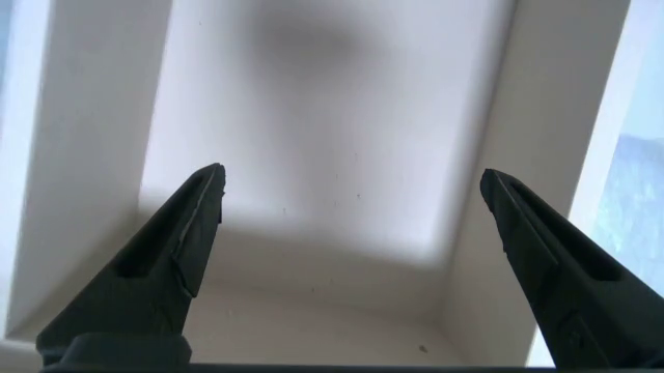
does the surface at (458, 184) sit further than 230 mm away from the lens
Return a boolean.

True

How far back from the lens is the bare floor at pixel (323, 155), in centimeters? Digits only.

34.4

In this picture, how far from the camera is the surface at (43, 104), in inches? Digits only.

7.7

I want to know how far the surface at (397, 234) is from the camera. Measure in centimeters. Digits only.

35.4

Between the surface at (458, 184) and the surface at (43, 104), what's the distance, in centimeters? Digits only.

33.4

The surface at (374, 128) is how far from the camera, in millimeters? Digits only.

343

